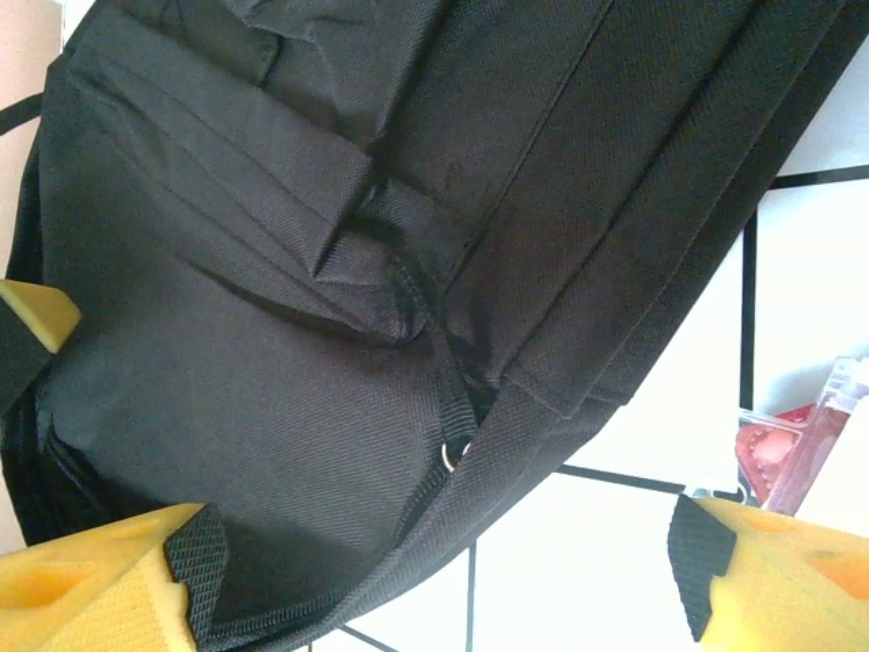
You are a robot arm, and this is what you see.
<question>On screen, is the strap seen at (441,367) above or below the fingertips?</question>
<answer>above</answer>
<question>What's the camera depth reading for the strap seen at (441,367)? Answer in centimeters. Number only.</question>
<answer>15.2</answer>
